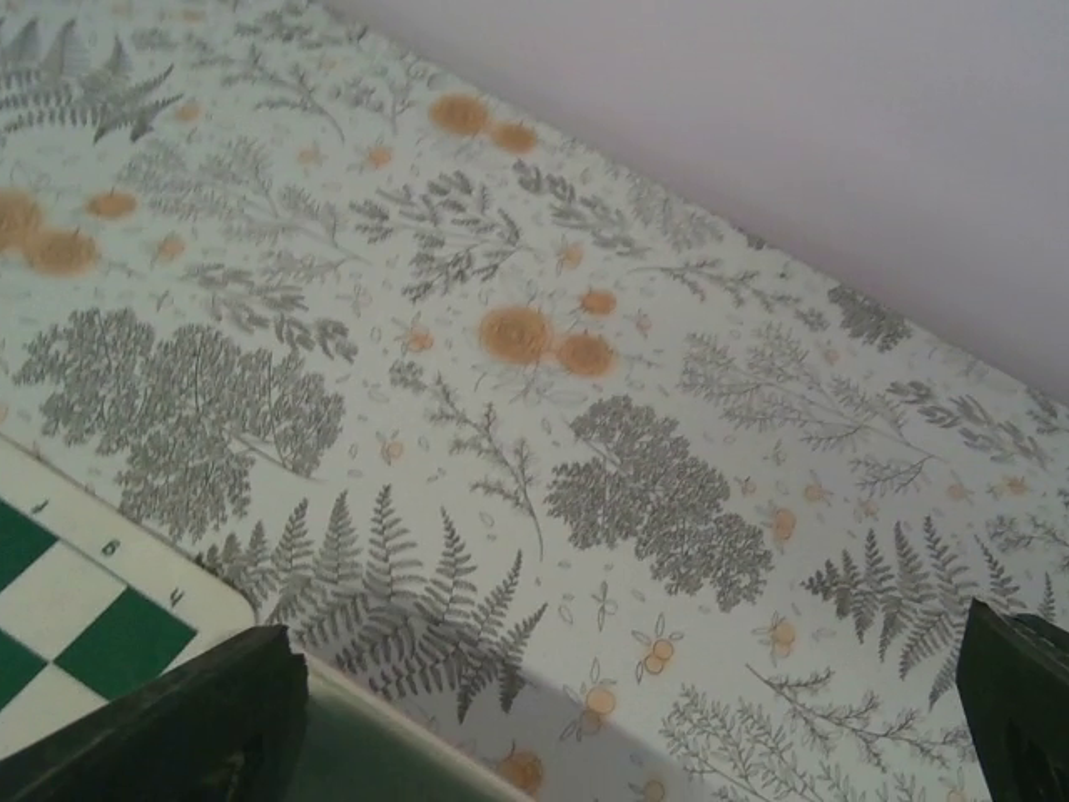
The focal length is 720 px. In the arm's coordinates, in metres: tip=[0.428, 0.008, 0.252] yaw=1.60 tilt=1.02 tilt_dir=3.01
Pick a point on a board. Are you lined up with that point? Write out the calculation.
Board: pixel (70, 609)
Where the gripper would land if lowered straight down: (515, 789)
Gap right in the image ~ -0.189 m
Gap up in the image ~ 0.062 m
Image right, in the arm's axes = (cos(yaw), sin(yaw)) = (cos(1.60), sin(1.60)) = (-0.029, 1.000)
Image up, in the arm's axes = (-sin(yaw), cos(yaw)) = (-1.000, -0.029)
Move = gap right * image right + gap up * image up = -0.189 * (-0.029, 1.000) + 0.062 * (-1.000, -0.029) = (-0.057, -0.191) m
Goal = tip + move = (0.428, 0.008) + (-0.057, -0.191) = (0.371, -0.183) m
Distance to move = sqrt((-0.057)**2 + (-0.191)**2) = 0.199 m
Lined up (within 0.02 m)? 0.199 >= 0.02, so no
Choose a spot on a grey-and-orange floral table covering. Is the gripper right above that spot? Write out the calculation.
Grey-and-orange floral table covering: pixel (602, 480)
Where the gripper would land if lowered straight down: (515, 789)
Gap right in the image ~ 0.031 m
Gap up in the image ~ 0.142 m
Image right, in the arm's axes = (cos(yaw), sin(yaw)) = (cos(1.60), sin(1.60)) = (-0.029, 1.000)
Image up, in the arm's axes = (-sin(yaw), cos(yaw)) = (-1.000, -0.029)
Move = gap right * image right + gap up * image up = 0.031 * (-0.029, 1.000) + 0.142 * (-1.000, -0.029) = (-0.143, 0.027) m
Goal = tip + move = (0.428, 0.008) + (-0.143, 0.027) = (0.285, 0.035) m
Distance to move = sqrt((-0.143)**2 + 0.027**2) = 0.146 m
Lined up (within 0.02 m)? 0.146 >= 0.02, so no
